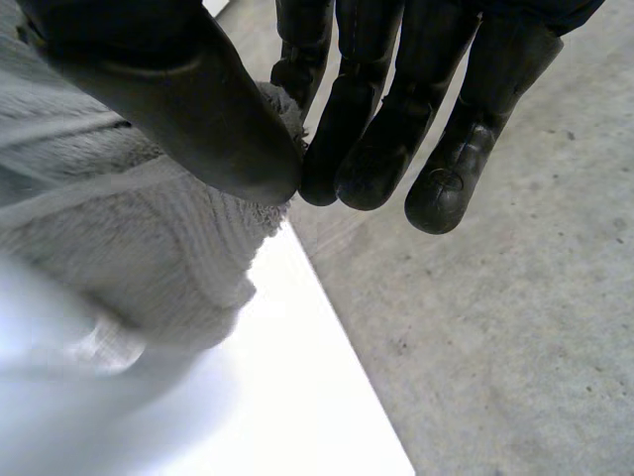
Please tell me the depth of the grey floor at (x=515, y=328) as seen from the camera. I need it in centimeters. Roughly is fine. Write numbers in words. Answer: Fifty-two centimetres
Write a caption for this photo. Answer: A robotic hand grips a soft, fuzzy cloth at the edge of a white surface.
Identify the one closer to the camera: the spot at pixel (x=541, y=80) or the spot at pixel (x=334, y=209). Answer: The spot at pixel (x=541, y=80)
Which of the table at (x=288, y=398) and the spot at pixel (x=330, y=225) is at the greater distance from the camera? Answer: The spot at pixel (x=330, y=225)
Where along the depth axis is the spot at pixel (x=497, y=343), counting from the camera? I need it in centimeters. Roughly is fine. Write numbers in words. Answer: Fifty-three centimetres
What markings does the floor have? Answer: Small dark specks and mottling
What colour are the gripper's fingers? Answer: The fingers are black.
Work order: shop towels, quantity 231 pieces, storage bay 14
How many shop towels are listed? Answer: 231 pieces
